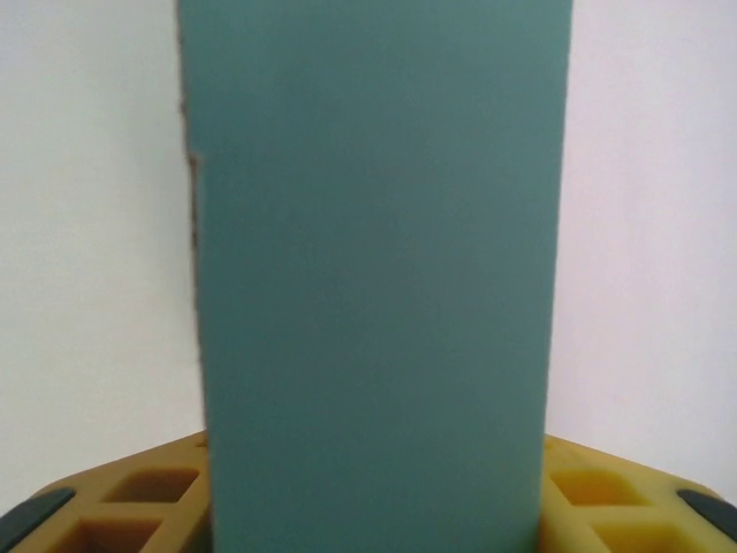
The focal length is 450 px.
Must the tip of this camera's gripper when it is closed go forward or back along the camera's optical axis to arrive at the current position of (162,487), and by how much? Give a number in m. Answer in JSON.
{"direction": "back", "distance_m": 0.020}

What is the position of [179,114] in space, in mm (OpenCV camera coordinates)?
(-57, -48, 132)

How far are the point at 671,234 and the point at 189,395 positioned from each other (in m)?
0.33

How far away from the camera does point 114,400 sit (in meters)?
0.14

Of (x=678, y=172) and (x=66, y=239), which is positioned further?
(x=678, y=172)

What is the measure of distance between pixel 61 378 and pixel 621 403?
326 millimetres

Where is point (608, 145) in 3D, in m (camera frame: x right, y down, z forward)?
(0.136, -0.074, 0.255)

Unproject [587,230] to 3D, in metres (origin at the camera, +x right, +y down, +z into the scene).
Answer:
(0.124, -0.026, 0.256)

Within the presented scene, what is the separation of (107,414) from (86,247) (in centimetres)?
5.1

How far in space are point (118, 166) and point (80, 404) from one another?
0.230 ft

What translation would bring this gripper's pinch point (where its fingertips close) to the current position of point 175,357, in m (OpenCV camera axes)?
(-0.063, -0.010, 0.049)

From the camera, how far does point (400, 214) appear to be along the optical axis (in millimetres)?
51

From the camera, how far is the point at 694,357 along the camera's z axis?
36.9 centimetres

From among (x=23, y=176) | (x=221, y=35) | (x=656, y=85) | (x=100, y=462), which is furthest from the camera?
(x=656, y=85)

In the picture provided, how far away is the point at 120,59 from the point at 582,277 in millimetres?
244

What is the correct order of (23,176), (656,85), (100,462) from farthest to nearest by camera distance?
(656,85) > (100,462) > (23,176)

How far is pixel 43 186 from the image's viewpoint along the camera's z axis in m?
0.12

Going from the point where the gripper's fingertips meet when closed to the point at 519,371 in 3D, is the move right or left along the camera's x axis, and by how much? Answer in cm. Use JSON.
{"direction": "right", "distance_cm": 1.7}

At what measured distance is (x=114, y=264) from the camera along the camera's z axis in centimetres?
12.9

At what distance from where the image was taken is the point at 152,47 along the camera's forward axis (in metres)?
0.13

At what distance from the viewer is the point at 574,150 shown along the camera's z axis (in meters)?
0.24

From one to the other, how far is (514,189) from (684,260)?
13.83 inches

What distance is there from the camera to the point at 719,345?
395 millimetres

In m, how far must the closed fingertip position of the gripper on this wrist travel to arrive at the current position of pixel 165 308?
0.08

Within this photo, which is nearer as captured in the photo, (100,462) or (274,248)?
(274,248)

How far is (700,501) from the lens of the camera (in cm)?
6.1

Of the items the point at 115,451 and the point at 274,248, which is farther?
the point at 115,451
